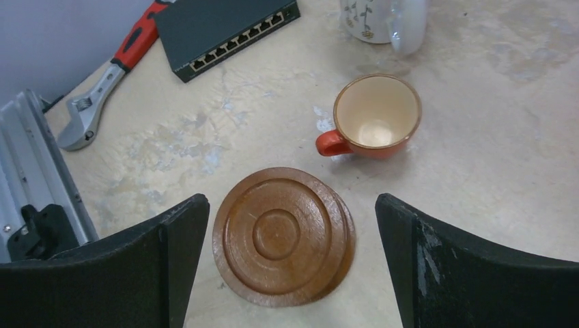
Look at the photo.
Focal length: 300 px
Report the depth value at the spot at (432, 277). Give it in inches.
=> 4 inches
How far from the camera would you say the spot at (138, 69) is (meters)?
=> 0.38 meters
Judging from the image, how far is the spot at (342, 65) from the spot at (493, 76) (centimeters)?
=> 14 centimeters
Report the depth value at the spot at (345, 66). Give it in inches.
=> 12 inches
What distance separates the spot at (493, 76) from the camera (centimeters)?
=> 27 centimeters
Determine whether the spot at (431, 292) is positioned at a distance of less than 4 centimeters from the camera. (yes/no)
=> no
